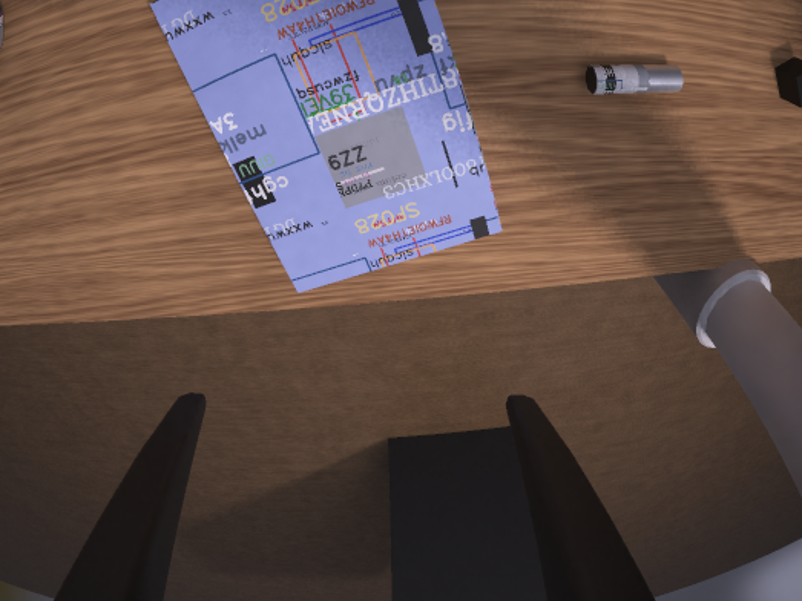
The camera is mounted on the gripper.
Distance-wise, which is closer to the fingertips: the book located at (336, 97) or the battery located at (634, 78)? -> The book
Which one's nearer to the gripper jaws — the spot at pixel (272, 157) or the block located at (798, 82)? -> The spot at pixel (272, 157)
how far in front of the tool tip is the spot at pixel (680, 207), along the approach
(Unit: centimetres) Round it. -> About 22 centimeters
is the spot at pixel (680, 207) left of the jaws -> No
